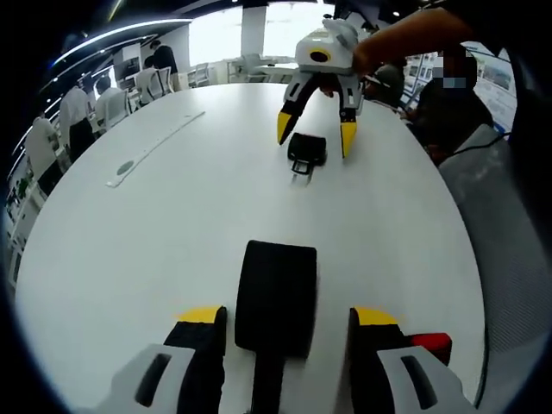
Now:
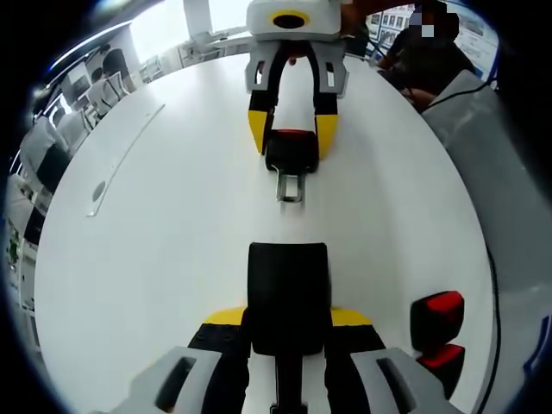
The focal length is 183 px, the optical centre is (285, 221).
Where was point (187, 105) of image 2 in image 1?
[226, 117]
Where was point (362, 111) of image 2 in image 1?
[383, 153]
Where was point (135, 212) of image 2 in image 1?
[156, 194]
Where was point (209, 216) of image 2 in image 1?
[222, 213]
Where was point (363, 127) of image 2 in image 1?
[381, 166]
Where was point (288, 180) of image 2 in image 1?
moved
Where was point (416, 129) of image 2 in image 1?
[431, 176]
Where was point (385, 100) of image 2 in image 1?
[407, 146]
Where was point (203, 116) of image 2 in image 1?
[238, 130]
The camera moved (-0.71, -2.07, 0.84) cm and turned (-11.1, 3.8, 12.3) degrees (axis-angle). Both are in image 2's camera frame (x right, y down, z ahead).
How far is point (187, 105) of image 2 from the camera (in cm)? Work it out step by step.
Match in image 1: (226, 117)
Lens distortion: too large to triangulate
Depth ≈ 26.3 cm
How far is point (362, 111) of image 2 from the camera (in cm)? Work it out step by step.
Match in image 1: (383, 153)
Lens distortion: too large to triangulate
Depth ≈ 23.4 cm
